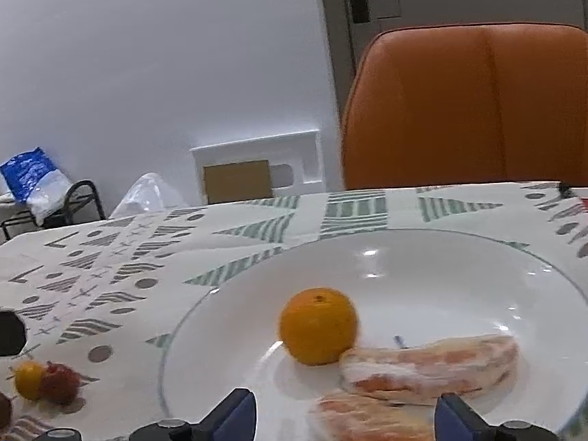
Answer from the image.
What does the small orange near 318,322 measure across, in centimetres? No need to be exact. 4cm
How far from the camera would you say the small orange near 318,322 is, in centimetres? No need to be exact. 26cm
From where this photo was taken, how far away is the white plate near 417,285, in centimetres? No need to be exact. 31cm
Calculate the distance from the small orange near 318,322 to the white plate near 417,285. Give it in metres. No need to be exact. 0.08m
